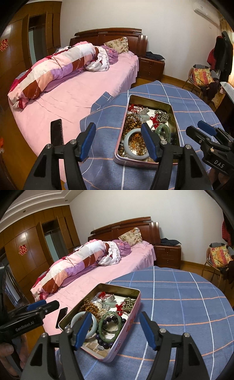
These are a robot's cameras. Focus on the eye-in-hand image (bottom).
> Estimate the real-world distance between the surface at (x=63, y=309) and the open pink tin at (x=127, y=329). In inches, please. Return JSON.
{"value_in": 20.5}
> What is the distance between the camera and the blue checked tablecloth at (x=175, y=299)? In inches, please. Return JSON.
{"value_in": 9.0}
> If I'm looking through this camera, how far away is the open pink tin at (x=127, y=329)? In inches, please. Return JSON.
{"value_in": 7.3}
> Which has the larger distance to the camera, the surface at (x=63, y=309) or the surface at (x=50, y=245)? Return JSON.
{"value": "surface at (x=50, y=245)"}
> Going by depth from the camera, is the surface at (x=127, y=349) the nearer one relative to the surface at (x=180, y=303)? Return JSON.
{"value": true}
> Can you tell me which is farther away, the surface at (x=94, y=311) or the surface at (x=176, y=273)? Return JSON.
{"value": "surface at (x=176, y=273)"}
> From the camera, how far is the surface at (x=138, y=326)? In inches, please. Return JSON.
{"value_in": 8.0}
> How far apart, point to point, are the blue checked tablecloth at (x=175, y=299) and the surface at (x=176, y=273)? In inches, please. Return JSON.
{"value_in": 6.4}
